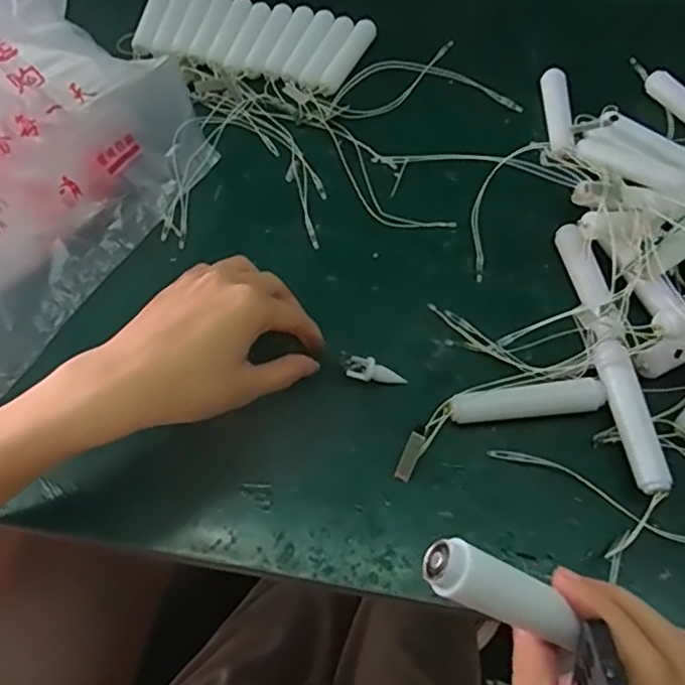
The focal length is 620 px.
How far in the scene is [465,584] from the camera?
208 millimetres

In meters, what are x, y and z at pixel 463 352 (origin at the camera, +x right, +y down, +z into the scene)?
(0.076, 0.006, 0.392)

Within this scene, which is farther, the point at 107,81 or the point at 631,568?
the point at 107,81

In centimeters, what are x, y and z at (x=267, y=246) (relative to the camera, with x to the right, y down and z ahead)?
(-5.4, -6.9, 44.6)

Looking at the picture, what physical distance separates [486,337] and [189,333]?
189 millimetres

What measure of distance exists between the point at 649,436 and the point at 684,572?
7.0 centimetres

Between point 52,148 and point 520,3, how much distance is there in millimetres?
447

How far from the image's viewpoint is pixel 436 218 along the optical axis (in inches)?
17.83

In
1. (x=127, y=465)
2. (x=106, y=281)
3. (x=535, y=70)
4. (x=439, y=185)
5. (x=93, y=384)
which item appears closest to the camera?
(x=93, y=384)

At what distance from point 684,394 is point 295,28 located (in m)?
0.433

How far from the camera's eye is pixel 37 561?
0.664 meters

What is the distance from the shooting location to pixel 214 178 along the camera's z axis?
1.594 feet

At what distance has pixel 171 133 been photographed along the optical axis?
45.7 cm

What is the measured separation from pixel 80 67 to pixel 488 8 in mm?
379

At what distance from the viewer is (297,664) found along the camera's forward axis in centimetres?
60.2

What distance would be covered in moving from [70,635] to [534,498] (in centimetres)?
53.8

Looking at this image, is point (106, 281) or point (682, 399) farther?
point (106, 281)

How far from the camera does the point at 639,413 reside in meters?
0.346

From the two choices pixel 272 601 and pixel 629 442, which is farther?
pixel 272 601

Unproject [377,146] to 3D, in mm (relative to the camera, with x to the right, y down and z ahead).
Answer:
(27, -154, 492)

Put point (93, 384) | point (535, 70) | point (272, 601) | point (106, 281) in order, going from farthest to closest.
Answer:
point (272, 601) → point (535, 70) → point (106, 281) → point (93, 384)

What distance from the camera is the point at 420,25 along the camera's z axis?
1.854ft

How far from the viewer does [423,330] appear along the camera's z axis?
403mm
